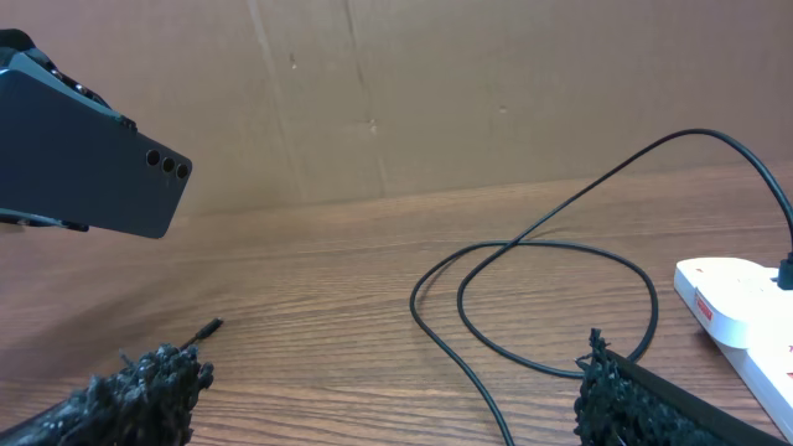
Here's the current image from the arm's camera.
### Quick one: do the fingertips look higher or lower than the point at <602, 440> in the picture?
higher

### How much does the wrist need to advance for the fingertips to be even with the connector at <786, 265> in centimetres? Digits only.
14.6

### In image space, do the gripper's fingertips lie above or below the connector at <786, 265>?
below

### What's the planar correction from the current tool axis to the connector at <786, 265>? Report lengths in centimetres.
right by 24.5; down by 5.8

